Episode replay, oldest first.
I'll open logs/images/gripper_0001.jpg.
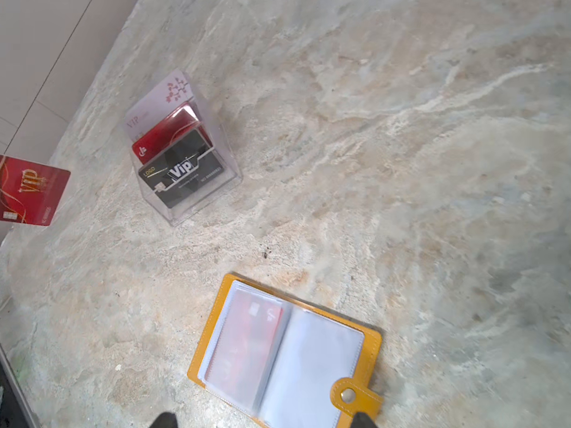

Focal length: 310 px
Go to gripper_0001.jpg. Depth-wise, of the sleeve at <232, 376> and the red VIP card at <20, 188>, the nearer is the red VIP card.
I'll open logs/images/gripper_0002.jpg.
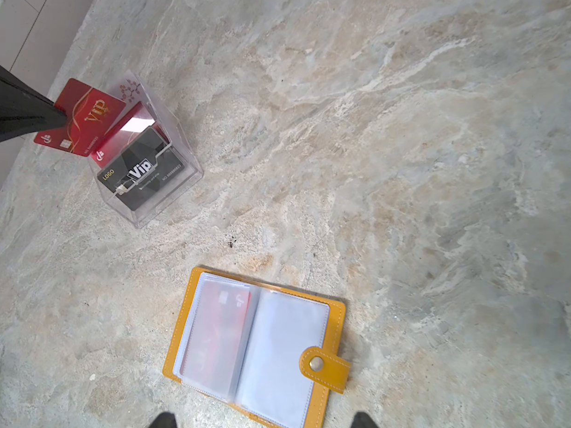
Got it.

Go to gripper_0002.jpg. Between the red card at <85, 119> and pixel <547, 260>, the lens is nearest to pixel <547, 260>.
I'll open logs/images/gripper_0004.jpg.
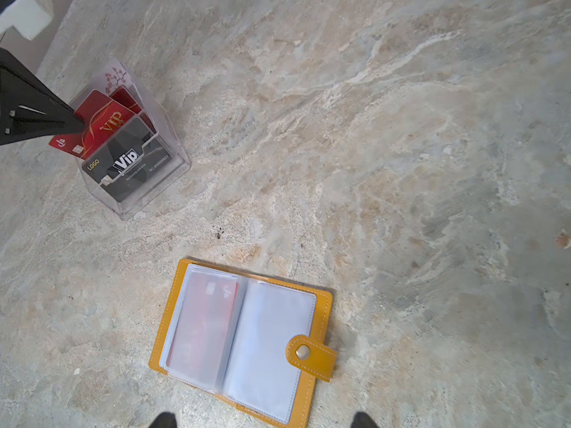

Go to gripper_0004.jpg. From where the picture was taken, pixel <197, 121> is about 14.7 inches away.
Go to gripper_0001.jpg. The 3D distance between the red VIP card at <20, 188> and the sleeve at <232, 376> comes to 8.4 inches.
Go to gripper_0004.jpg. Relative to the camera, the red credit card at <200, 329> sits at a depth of 10.5 inches.
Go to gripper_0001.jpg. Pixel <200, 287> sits 12.9 inches from the camera.
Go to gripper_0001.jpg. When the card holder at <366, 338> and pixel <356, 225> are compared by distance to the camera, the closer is the card holder at <366, 338>.
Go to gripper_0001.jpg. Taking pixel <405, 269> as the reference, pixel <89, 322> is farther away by 4.7 inches.
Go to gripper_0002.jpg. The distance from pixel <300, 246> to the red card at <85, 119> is 9.6 inches.
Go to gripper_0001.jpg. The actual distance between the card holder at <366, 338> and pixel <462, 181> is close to 5.5 inches.
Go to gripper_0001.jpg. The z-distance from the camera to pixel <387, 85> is 12.9 inches.
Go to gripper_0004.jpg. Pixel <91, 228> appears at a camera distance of 14.9 inches.
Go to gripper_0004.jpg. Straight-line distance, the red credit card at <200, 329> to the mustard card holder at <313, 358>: 4.3 inches.
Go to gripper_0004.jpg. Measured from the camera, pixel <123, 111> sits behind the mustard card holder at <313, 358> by 4.8 inches.
